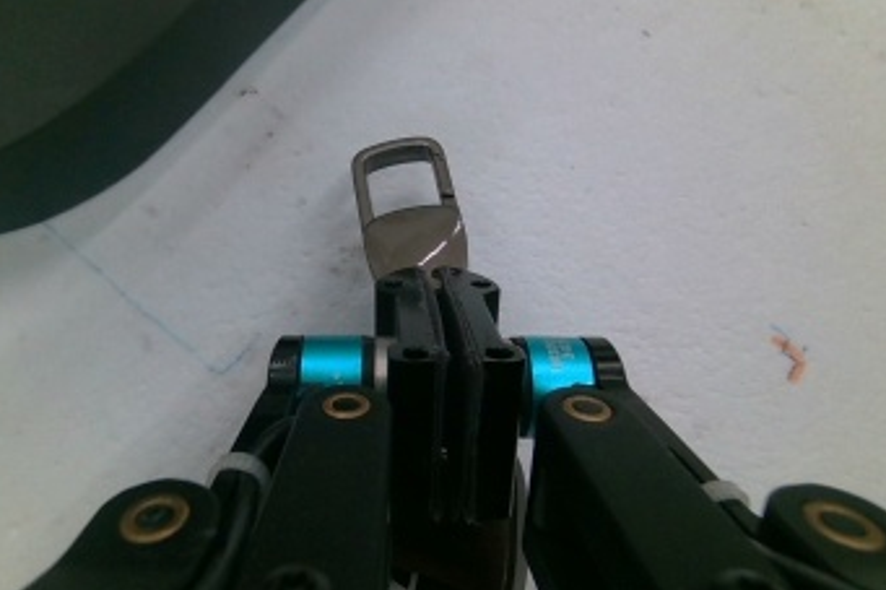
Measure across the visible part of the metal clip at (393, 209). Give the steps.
Real size ≈ 1.9 cm
Endpoints: (359, 216), (453, 199)
Size in the image = sqrt((453 - 359)^2 + (216 - 199)^2) = 96 px
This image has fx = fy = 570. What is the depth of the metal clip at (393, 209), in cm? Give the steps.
Depth = focal length * real size / size in the image = 570 * 1.9 / 96 = 11.3 cm
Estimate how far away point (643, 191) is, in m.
0.146
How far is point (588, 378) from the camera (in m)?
0.082
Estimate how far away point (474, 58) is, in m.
0.155
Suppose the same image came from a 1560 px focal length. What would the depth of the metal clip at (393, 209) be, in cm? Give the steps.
Depth = focal length * real size / size in the image = 1560 * 1.9 / 96 = 30.9 cm
